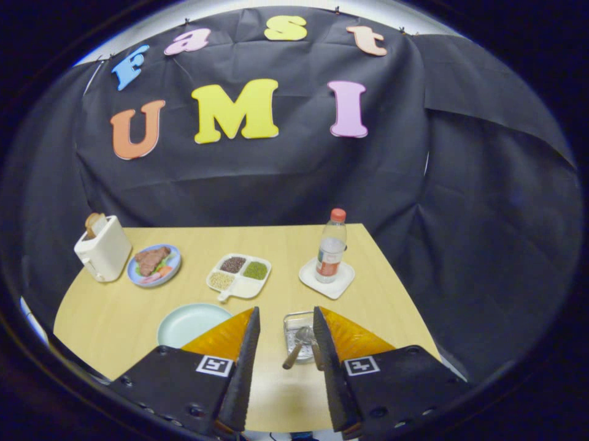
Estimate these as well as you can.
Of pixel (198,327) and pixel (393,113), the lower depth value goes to pixel (198,327).
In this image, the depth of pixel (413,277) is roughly 87.1 centimetres.
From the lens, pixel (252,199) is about 81.2 centimetres away.
